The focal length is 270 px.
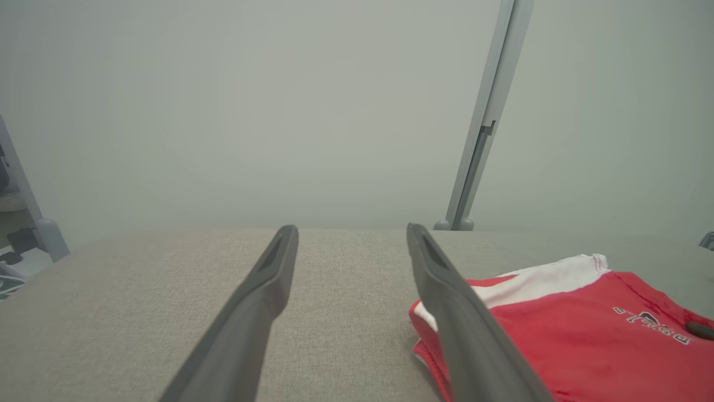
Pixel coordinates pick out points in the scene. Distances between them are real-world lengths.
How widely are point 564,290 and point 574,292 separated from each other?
0.51 inches

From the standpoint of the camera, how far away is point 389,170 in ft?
2.156

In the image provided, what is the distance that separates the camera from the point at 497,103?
24.69 inches

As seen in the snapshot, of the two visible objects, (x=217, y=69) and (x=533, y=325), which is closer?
(x=533, y=325)

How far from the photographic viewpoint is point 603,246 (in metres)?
0.418

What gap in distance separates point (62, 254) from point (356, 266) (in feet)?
2.616

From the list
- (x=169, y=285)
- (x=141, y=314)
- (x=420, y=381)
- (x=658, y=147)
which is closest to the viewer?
(x=420, y=381)

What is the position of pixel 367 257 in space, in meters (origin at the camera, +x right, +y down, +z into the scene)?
(0.012, 0.056, 0.343)

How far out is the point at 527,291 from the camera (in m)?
0.277

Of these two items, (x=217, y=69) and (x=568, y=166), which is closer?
(x=217, y=69)

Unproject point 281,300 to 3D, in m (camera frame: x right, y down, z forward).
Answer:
(-0.022, 0.026, 0.079)

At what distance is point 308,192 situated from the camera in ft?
2.146

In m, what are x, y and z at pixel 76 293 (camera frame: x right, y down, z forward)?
(-0.281, 0.081, 0.257)

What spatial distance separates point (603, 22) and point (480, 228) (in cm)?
54.4

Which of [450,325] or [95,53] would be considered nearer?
[450,325]

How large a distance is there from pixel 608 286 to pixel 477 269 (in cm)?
14.9

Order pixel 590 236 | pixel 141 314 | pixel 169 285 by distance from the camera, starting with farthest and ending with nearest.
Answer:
pixel 590 236
pixel 169 285
pixel 141 314

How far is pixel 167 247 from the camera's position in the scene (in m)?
0.337

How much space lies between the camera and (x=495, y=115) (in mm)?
639

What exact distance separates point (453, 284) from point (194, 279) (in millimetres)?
294

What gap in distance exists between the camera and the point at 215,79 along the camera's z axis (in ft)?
1.715

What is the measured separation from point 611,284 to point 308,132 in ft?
1.836

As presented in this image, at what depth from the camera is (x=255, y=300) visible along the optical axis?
0.070m
